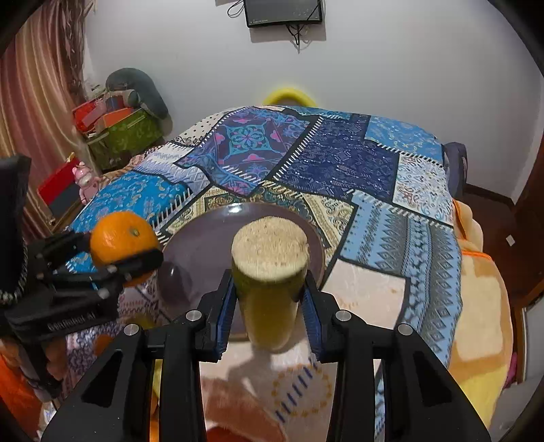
Q: Estimate depth: point (387,372). Give it in millimetres.
A: 52 mm
Q: Report the depth value at the plate at (201,248). Give it in millimetres.
A: 260 mm
Q: What depth does the camera see point (228,254) at? Give it in millimetres.
A: 251 mm
Q: I want the one farther from the camera, point (395,144) or the spot at (136,92).
A: the spot at (136,92)
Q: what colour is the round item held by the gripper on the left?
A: orange
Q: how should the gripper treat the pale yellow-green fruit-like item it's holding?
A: Grip it gently but firmly around its sides so it doesn't slip or get crushed.
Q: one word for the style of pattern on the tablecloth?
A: patchwork
